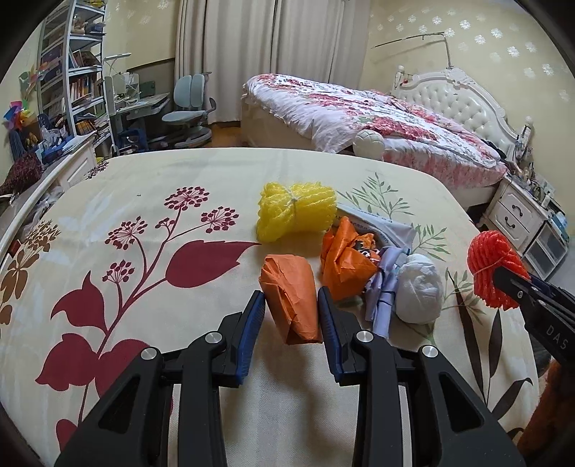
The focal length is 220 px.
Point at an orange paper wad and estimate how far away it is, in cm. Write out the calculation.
Pixel: (286, 279)
Edge pixels: (267, 302), (316, 296)
Apparent size = sqrt((316 - 267)**2 + (302 - 296)**2) = 49 px
Physical size ~ 2.6 cm
Distance = focal length * physical size / apparent size = 220 * 2.6 / 49 = 11.7 cm
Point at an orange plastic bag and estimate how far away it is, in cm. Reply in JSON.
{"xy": [348, 268], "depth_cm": 14.0}
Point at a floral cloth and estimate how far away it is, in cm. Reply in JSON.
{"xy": [142, 257], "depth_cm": 17.3}
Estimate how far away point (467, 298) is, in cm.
16.5
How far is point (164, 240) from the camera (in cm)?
19.0
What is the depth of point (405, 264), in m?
0.133
